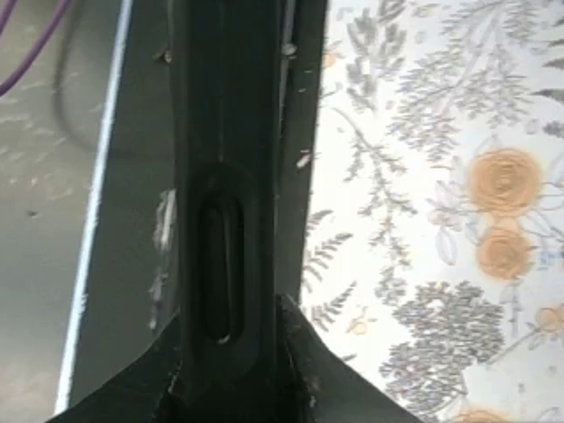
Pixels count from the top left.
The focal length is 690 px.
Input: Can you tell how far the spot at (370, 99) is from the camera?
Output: It's roughly 44 cm from the lens.
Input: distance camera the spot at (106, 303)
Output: About 46 cm.
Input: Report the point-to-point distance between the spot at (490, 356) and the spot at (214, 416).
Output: Close to 32 cm.
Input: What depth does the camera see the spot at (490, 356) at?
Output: The camera is 38 cm from the spot at (490, 356).
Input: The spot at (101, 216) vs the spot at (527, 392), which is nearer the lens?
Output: The closer one is the spot at (527, 392).
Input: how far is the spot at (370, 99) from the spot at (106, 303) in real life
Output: 22 cm
